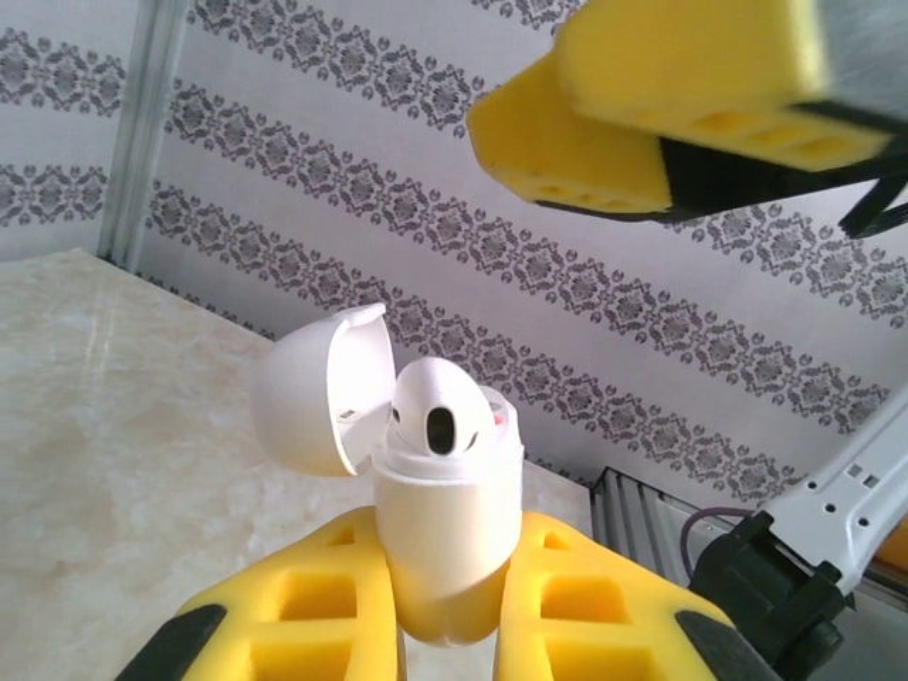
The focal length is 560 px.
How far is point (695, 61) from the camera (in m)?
0.082
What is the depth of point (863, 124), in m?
0.086
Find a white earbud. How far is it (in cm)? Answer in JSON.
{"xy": [441, 412], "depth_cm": 7.0}
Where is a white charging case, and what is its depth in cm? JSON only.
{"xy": [443, 527], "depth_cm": 7.0}
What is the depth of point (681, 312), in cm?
65.5
